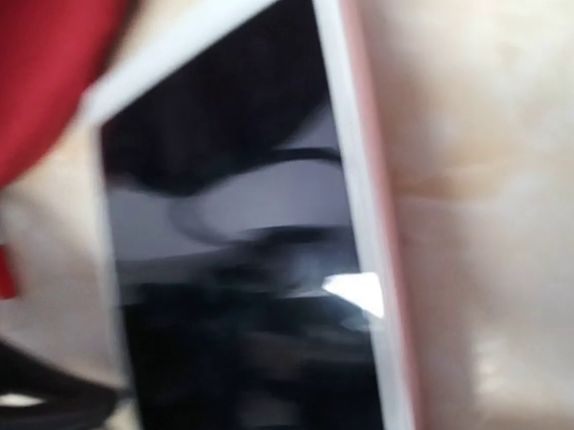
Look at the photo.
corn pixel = not in this picture
the tablet at pixel (244,259) range from camera (millimeters) = 120
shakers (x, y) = can't see any shakers
